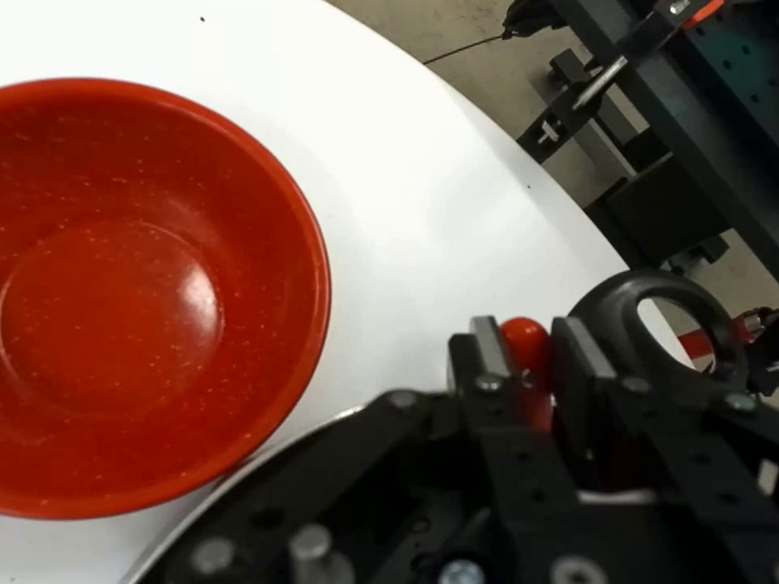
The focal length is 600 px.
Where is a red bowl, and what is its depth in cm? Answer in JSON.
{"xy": [98, 325], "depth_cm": 25.6}
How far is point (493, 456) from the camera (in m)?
0.098
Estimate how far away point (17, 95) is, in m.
0.219
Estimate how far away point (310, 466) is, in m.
0.099
